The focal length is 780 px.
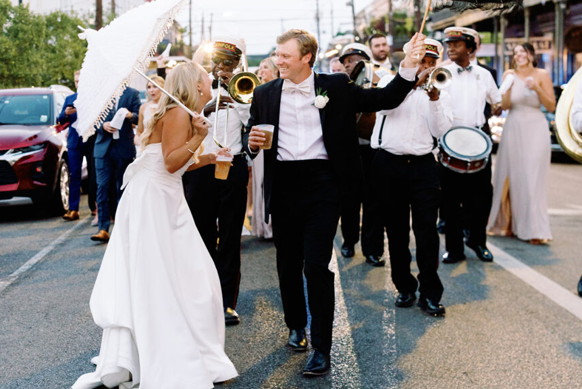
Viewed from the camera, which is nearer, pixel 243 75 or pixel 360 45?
pixel 243 75

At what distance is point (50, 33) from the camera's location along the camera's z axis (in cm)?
2700

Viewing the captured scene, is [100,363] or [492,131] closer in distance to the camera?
[100,363]

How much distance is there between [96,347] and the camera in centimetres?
544

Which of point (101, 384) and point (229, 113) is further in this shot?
point (229, 113)

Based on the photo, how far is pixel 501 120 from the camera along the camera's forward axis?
67.9 feet

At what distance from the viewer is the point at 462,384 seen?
4738mm

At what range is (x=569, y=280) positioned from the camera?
7.66 meters

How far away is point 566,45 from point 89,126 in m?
24.4

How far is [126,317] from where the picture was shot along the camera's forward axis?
174 inches

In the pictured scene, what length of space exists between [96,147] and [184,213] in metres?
5.39

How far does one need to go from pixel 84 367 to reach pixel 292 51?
2405 millimetres

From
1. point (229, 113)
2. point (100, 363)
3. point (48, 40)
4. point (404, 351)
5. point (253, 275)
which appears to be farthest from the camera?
point (48, 40)

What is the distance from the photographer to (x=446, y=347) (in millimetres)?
5523

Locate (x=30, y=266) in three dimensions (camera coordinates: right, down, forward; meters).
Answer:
(-2.73, 0.75, 8.19)

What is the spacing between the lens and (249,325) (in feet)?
19.8

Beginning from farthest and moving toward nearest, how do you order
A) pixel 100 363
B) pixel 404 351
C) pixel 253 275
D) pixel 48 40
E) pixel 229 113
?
pixel 48 40 > pixel 253 275 > pixel 229 113 > pixel 404 351 > pixel 100 363

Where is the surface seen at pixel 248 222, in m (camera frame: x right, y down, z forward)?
(-0.56, 0.36, 10.28)

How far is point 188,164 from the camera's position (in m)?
4.90

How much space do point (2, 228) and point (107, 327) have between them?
23.2 feet

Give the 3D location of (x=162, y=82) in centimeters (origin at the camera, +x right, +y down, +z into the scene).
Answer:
(-129, -112, 782)

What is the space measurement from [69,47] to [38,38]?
4.53 meters

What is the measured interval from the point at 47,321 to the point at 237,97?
91.7 inches
